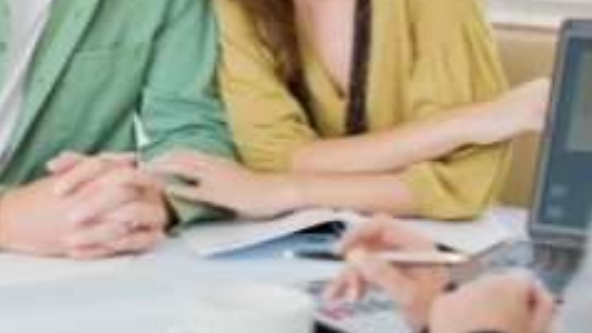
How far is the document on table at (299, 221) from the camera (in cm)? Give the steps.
Endpoints: (179, 234), (509, 231)
Physical size ≈ 34.7 cm
Size in the image = √((509 - 179)² + (234 - 231)²) = 330 px
Focal length ≈ 1570 px
Depth = focal length · physical size / size in the image = 1570 · 34.7 / 330 = 165.1 cm
